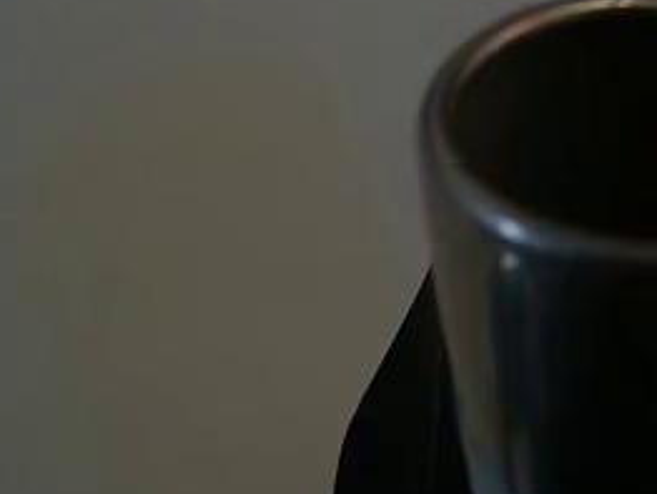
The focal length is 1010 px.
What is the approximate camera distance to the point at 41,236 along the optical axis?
0.435 m

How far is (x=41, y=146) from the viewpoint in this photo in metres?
0.413

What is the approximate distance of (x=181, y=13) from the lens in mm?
392

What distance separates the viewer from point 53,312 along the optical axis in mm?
455

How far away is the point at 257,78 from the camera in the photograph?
1.353ft

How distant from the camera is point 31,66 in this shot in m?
0.394

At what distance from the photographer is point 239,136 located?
1.392 feet

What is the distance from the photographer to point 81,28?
1.276 feet

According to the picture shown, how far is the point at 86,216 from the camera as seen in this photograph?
0.433 m
